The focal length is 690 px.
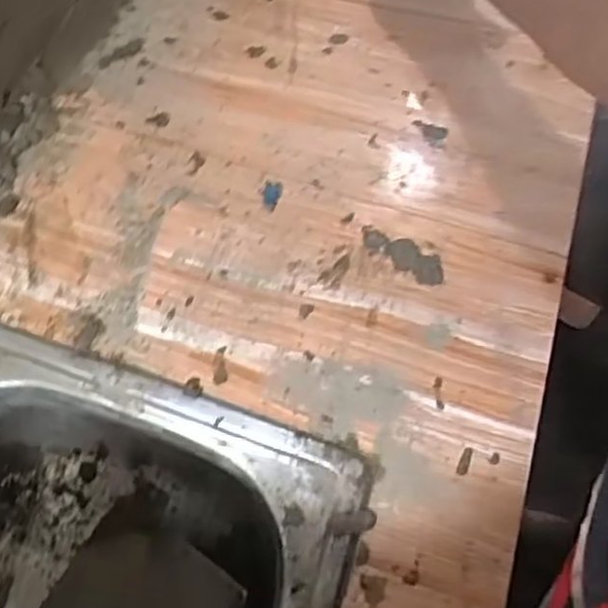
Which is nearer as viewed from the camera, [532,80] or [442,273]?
[442,273]

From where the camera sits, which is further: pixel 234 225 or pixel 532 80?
pixel 532 80

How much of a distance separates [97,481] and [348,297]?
29.2 centimetres

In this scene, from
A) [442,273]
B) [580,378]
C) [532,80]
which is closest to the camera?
[442,273]

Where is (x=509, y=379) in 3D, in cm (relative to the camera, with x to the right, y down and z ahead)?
(16.2, 5.9, 57.4)

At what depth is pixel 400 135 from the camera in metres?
0.664

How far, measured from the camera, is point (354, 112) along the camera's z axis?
26.20 inches

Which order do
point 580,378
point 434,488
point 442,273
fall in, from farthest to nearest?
point 580,378 > point 442,273 > point 434,488

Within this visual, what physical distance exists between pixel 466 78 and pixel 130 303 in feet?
1.317

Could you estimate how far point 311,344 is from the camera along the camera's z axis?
0.578 meters

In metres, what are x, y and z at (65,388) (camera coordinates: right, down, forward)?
(-0.197, 0.070, 0.561)

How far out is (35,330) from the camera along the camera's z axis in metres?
0.574

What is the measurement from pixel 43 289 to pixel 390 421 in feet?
1.033

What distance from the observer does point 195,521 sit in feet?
2.089

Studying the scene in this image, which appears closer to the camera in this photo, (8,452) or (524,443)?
(524,443)

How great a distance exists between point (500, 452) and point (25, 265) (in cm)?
42.6

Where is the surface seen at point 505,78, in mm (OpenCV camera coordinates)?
(201, -227, 697)

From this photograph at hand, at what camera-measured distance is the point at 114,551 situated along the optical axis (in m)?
0.591

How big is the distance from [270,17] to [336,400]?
41.8cm

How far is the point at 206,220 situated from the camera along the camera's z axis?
2.025 feet

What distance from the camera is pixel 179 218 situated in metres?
0.617

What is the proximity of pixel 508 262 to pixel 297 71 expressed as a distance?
0.927 ft

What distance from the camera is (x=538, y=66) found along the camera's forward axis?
27.58 inches
